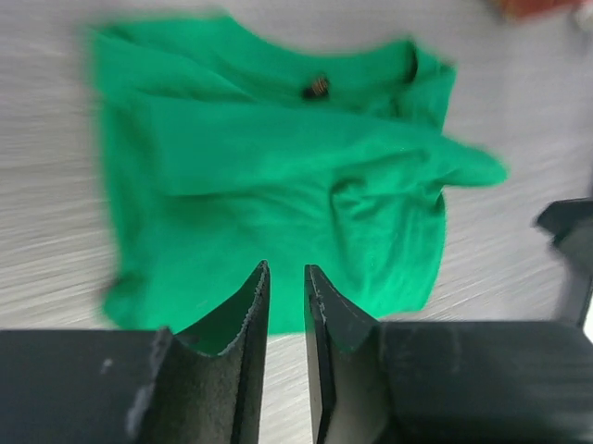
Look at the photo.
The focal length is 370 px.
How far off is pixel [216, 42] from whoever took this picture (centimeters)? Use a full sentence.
The camera sees pixel [216, 42] at a depth of 19.7 centimeters.

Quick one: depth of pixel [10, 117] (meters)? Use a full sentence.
The range from the camera to pixel [10, 117] is 0.168 meters.

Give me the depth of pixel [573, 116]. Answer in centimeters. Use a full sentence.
Pixel [573, 116] has a depth from the camera of 35.5 centimeters.

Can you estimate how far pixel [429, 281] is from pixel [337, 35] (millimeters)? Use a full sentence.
In the real scene, pixel [337, 35] and pixel [429, 281] are separated by 184 millimeters, point to point.

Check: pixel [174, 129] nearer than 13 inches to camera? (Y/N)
Y

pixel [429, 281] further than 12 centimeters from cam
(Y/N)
Y

